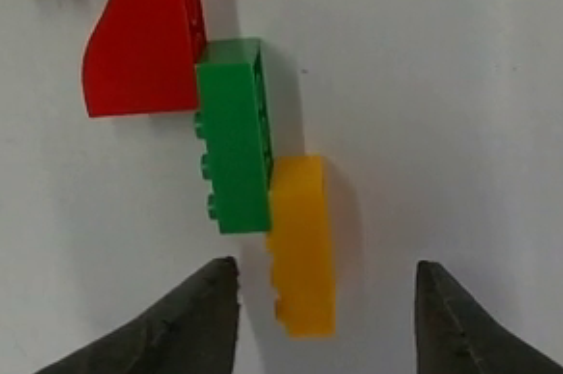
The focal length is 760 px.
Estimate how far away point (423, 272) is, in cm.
13.6
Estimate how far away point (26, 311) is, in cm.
16.0
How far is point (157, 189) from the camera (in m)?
0.148
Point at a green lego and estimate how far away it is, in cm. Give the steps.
Position in the image: (230, 120)
Opposite edges: (224, 42), (244, 232)
Size in pixels = sqrt((244 - 224)^2 + (232 - 42)^2) = 191 px
True size ≈ 3.3 cm
Distance = focal length * true size / size in pixels = 760 * 3.3 / 191 = 13.1 cm
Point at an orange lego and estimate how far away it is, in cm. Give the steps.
Position in the image: (299, 240)
Opposite edges: (291, 159), (308, 335)
Size in pixels = sqrt((308 - 291)^2 + (335 - 159)^2) = 177 px
True size ≈ 3.4 cm
Distance = focal length * true size / size in pixels = 760 * 3.4 / 177 = 14.6 cm
